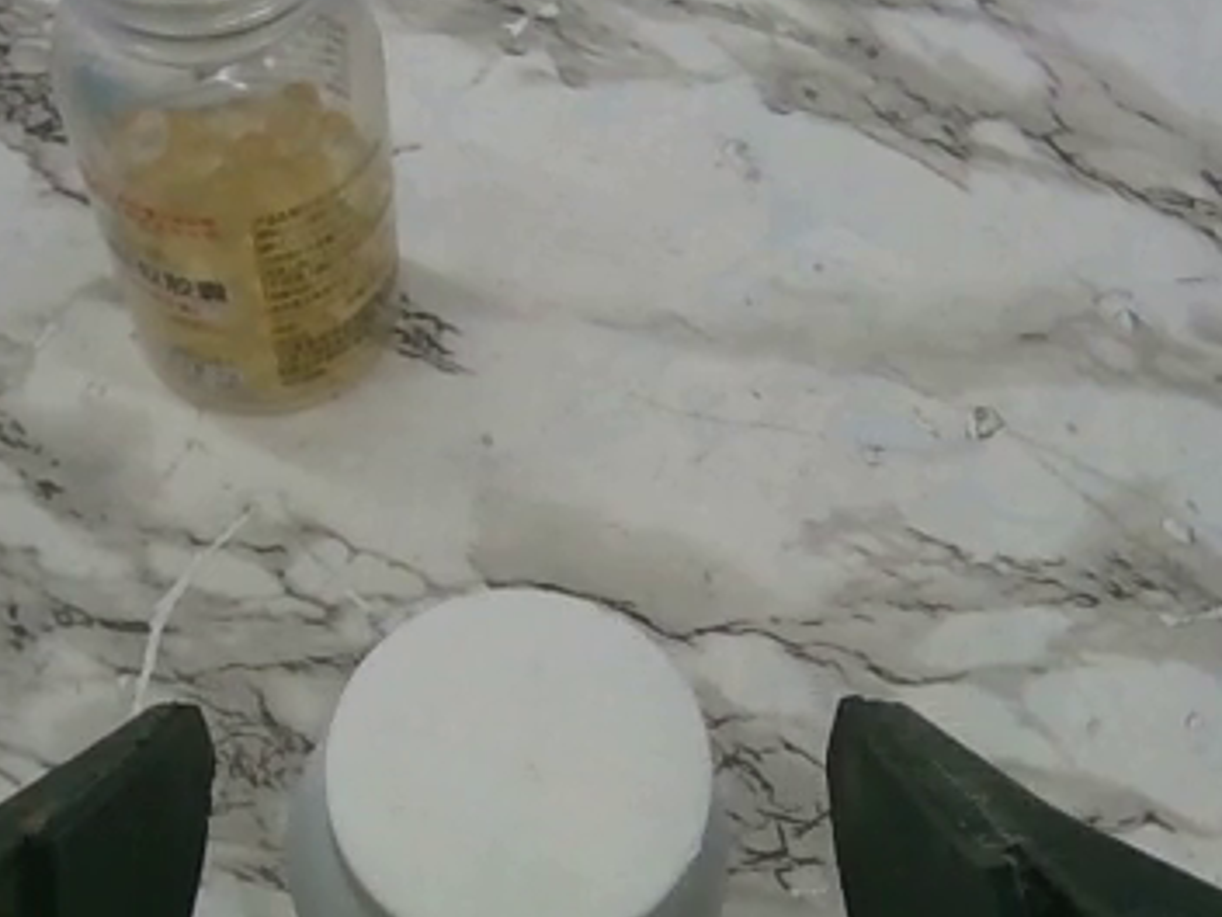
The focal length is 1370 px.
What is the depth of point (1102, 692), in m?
0.240
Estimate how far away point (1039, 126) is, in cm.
30.6
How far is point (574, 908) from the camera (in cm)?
12.8
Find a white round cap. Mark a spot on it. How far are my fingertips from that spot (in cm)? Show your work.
Where the fingertips would meet: at (520, 730), depth ≈ 14.9 cm
White round cap: at (519, 772), depth ≈ 13.4 cm
Forward = object depth − fingertip depth = 13.4 − 14.9 = -1.5 cm
Right of the fingertips ≈ 0.1 cm
Down from the fingertips ≈ 0.2 cm
Distance = √(forward² + right² + down²) = √((-1.5)² + 0.1² + 0.2²) = 1.5 cm
